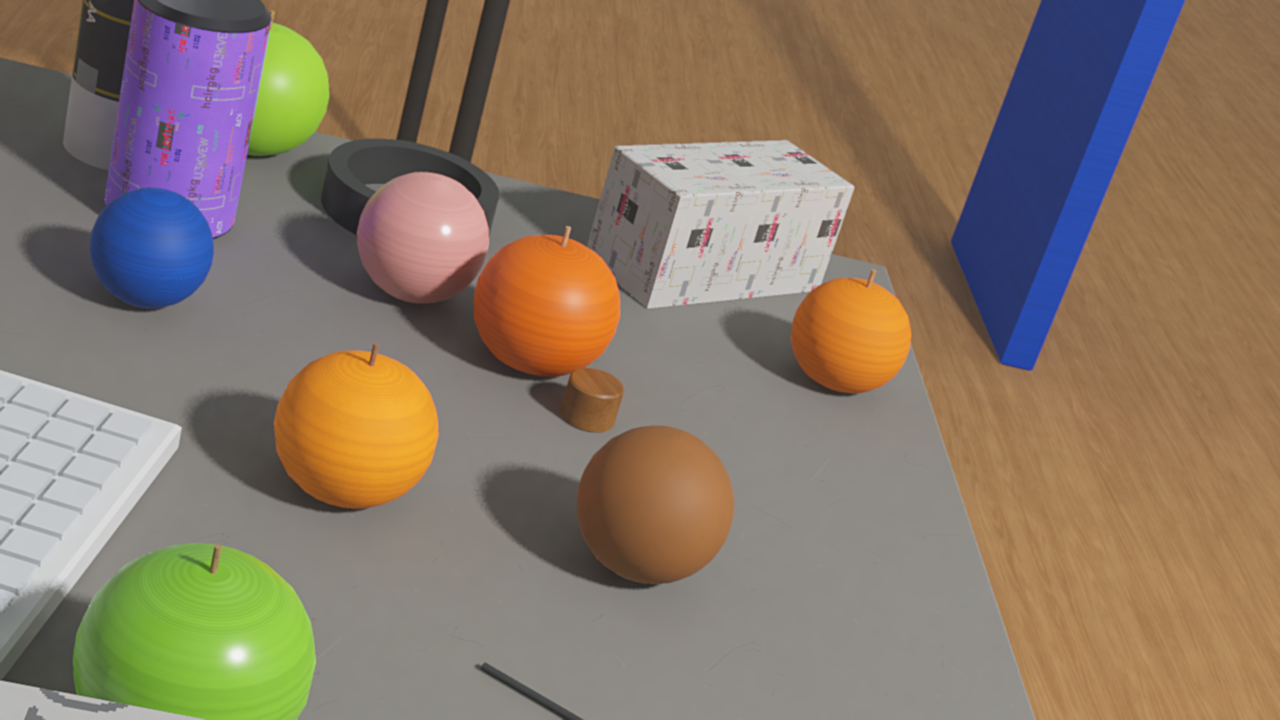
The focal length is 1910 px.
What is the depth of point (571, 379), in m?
0.909
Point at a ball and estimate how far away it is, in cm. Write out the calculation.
Position in the image: (151, 247)
Edges: (96, 219), (206, 274)
Apparent span = √((206 - 96)² + (274 - 219)²) = 123 px
Actual span ≈ 5.5 cm
Depth = focal length × actual span / apparent span = 1910 × 5.5 / 123 = 85.4 cm
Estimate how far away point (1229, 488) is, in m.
2.507
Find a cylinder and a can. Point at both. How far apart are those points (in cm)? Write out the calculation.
Cylinder: pixel (592, 400), depth ≈ 90.3 cm
Can: pixel (189, 101), depth ≈ 92.7 cm
Gap across the image ≈ 24.4 cm
Depth gap = 92.7 - 90.3 = 2.4 cm
Total distance = √(gap across the image² + depth gap²) = √(24.4² + 2.4²) = 24.5 cm
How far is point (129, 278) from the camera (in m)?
0.872
